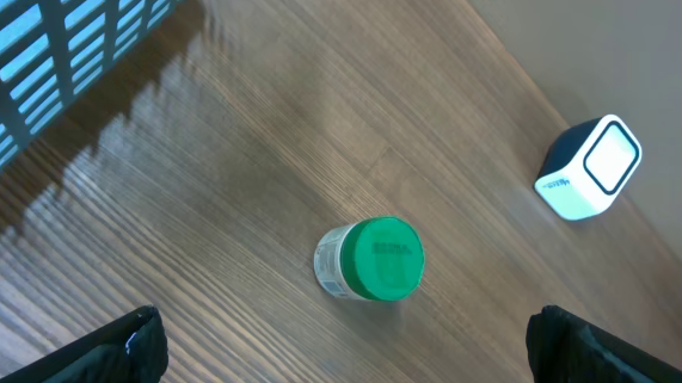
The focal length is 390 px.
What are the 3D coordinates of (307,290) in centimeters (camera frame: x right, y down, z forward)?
(-3.0, 9.0, 35.3)

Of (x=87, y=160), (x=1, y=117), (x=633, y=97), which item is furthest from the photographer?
(x=633, y=97)

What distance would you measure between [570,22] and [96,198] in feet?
1.882

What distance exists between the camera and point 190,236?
31.9 centimetres

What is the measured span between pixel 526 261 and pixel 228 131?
39.4 cm

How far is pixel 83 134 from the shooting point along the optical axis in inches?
11.81

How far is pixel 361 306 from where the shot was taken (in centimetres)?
37.4

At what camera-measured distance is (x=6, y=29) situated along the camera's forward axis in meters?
0.146

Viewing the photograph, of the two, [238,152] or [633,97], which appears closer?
[238,152]

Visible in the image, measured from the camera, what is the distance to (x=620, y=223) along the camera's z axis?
0.605 metres

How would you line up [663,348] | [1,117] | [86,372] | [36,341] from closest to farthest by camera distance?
[86,372], [1,117], [36,341], [663,348]

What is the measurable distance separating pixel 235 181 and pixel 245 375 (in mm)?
161

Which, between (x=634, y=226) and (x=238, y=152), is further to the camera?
(x=634, y=226)

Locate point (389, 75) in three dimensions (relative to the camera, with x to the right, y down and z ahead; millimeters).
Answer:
(58, -136, 453)

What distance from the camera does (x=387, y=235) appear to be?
304mm

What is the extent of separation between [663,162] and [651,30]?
21.7cm

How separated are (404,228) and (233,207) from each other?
0.148 m

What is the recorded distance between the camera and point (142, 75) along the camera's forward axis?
0.329m

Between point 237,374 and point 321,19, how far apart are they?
1.182ft

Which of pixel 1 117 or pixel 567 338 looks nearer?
pixel 567 338

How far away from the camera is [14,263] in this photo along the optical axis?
267mm

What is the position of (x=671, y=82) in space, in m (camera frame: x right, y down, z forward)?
(0.427, -0.140, 0.481)

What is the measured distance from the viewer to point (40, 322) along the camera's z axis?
266 millimetres
